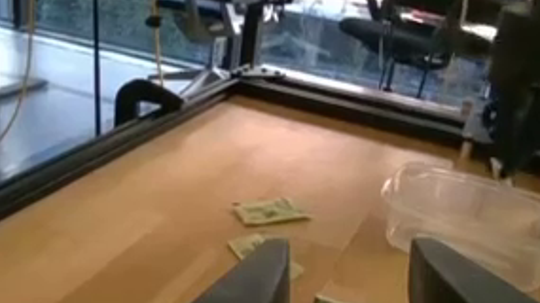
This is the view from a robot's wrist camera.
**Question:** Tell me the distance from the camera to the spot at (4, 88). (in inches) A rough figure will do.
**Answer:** 116

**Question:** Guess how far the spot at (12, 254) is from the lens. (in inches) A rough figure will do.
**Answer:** 17

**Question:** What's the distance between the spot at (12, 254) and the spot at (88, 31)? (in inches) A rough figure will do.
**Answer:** 128

